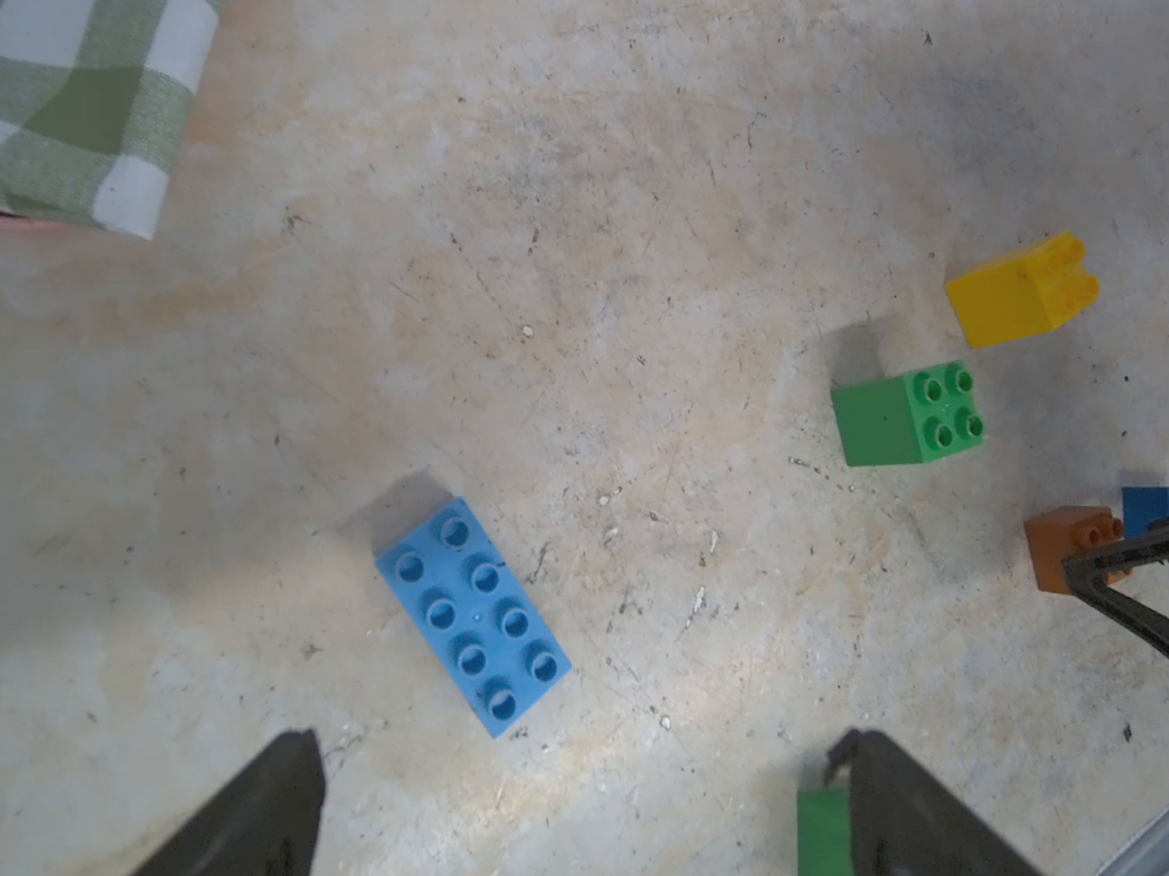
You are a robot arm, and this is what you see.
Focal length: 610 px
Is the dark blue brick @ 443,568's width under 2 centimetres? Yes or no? no
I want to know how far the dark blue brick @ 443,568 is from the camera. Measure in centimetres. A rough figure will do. 18 centimetres
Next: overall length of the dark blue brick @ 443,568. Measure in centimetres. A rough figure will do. 6 centimetres
